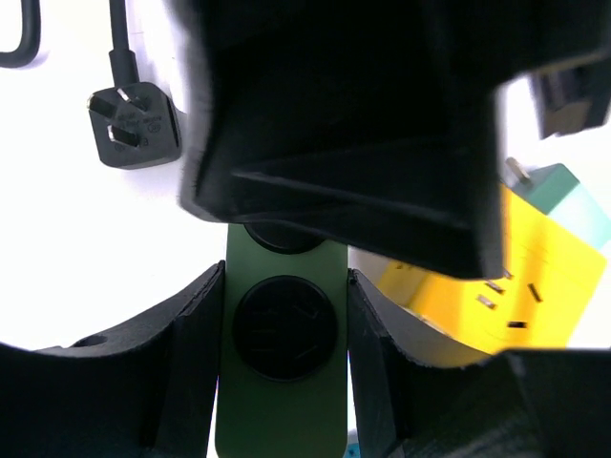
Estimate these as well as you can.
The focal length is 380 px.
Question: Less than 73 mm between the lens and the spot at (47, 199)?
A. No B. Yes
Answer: A

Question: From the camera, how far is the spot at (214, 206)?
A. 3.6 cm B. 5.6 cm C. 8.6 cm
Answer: C

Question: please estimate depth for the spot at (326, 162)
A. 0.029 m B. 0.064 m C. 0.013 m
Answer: B

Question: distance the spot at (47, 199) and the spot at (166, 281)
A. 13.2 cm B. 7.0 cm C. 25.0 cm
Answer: B

